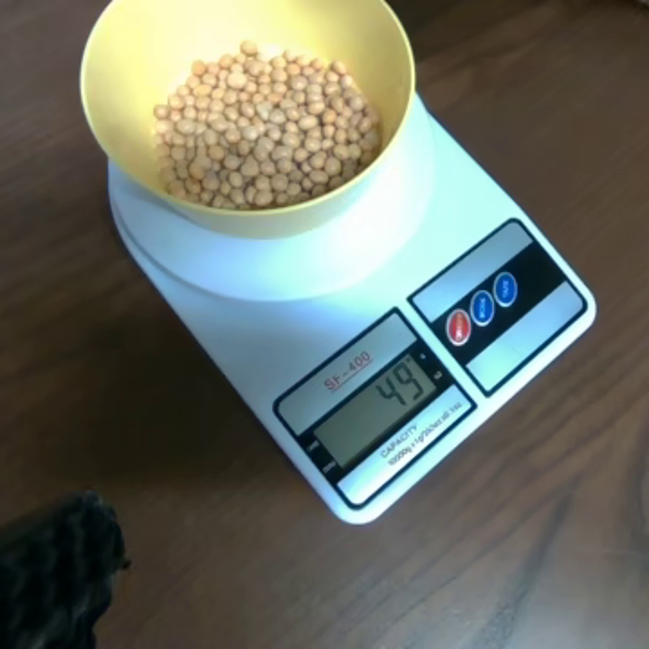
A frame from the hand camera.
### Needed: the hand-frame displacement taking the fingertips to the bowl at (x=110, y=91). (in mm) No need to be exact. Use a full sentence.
The gripper-frame move from the fingertips to the bowl at (x=110, y=91) is 107 millimeters left, 56 millimeters up and 158 millimeters forward.

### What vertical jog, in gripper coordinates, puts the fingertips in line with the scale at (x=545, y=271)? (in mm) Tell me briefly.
Move the gripper 25 millimeters down.

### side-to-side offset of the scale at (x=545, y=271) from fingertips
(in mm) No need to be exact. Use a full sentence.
The off-center distance of the scale at (x=545, y=271) from the gripper centerline is 66 millimeters right.

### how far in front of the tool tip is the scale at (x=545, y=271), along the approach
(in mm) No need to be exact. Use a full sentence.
The remaining forward travel before the fingers are even with the scale at (x=545, y=271) is 184 millimeters.

